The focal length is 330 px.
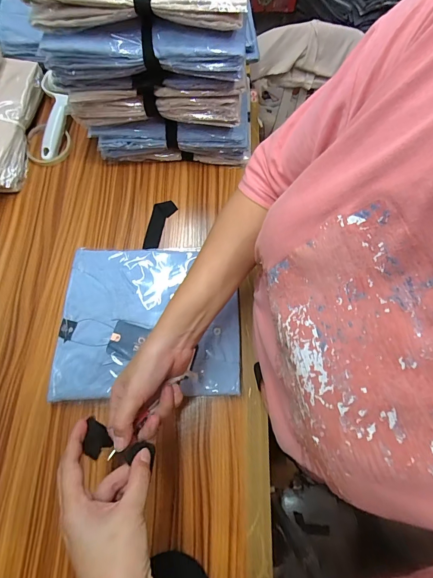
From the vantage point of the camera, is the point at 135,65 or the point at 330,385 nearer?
the point at 330,385

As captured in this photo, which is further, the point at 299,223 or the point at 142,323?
the point at 142,323

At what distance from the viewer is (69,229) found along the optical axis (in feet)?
1.845

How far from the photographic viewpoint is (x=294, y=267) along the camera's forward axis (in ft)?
0.845

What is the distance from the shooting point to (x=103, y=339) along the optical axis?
48.8 cm

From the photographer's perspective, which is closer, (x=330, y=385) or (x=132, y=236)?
(x=330, y=385)

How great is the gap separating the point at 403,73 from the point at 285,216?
0.123 metres

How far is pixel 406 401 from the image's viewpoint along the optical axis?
0.188 meters

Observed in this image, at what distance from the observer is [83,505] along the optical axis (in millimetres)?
310

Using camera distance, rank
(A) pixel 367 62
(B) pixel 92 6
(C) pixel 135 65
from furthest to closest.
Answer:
1. (C) pixel 135 65
2. (B) pixel 92 6
3. (A) pixel 367 62

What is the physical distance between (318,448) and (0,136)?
64.1cm

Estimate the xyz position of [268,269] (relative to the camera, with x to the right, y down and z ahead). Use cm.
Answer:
(4.5, -2.0, 28.0)

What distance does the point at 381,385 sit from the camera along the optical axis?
0.201m

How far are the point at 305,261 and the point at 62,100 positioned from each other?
575 mm

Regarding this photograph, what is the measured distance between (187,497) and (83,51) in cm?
57.4

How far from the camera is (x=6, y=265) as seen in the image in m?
0.540

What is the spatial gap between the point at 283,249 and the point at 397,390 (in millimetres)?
120

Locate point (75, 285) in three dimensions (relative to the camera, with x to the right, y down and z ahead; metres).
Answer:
(-0.210, -0.013, 0.514)

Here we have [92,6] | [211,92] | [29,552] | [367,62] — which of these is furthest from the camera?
[29,552]

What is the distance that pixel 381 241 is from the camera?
200 millimetres

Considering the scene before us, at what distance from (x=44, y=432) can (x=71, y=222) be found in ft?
1.019

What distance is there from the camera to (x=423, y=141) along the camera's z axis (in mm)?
169

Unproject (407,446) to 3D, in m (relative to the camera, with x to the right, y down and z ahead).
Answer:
(0.103, 0.081, 0.190)
